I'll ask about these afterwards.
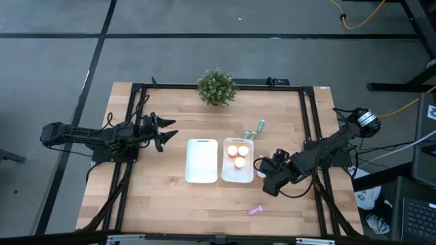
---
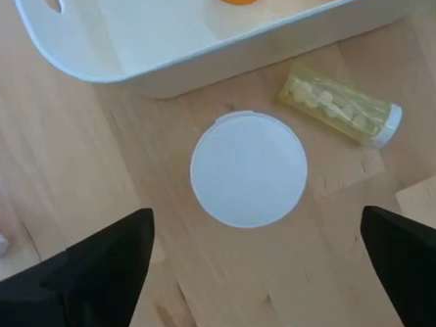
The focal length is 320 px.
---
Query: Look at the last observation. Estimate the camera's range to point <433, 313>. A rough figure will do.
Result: about 73 millimetres
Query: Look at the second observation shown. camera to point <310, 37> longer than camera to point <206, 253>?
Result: no
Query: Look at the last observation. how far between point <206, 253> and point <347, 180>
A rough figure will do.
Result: about 95 millimetres
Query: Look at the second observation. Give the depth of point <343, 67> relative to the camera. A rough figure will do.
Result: about 185 millimetres
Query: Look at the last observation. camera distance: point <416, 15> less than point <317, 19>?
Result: no
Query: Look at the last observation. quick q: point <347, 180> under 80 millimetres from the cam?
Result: no
